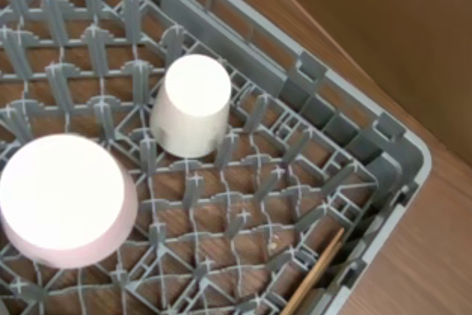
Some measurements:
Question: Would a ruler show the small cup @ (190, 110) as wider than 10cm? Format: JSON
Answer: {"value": false}

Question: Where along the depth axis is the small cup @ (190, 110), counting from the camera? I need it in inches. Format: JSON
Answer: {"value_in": 16.4}

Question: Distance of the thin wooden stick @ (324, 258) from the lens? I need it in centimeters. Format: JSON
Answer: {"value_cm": 50.9}

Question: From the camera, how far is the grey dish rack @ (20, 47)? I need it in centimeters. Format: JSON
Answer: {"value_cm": 47.9}

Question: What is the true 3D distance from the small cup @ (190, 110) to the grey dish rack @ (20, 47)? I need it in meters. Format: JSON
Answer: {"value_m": 0.203}

